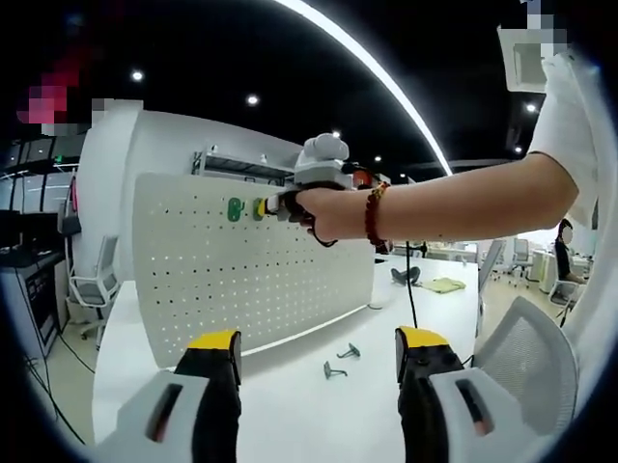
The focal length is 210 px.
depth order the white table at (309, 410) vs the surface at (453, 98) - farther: the surface at (453, 98)
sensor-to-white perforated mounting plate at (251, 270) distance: 396 mm
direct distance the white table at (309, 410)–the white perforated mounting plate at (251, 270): 288 mm
